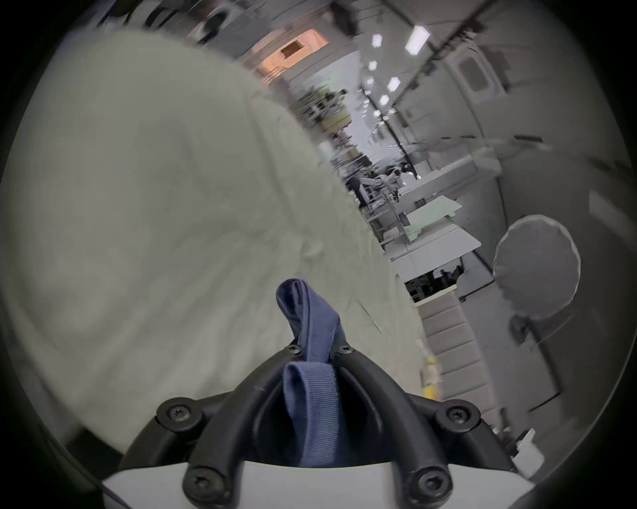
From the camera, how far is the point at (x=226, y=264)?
Depth: 18.6 centimetres.
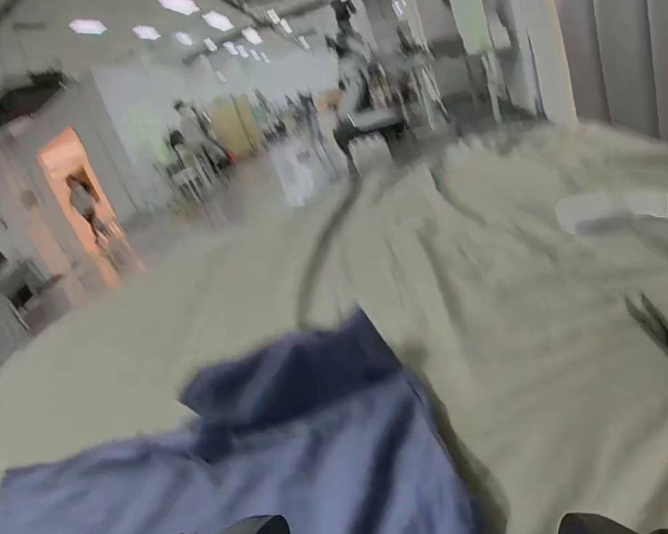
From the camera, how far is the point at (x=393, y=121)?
Depth: 362.8 centimetres.
